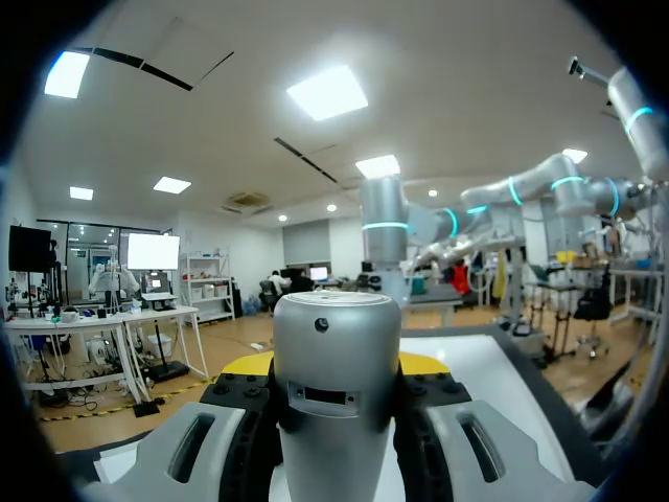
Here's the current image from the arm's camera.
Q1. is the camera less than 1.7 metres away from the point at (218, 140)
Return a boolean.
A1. false

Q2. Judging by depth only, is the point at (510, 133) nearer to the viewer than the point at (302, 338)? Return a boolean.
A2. false

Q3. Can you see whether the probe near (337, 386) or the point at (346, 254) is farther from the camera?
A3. the point at (346, 254)

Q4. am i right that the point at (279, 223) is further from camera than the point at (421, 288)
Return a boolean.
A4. true

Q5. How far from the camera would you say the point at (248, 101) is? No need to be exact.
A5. 1.6 metres

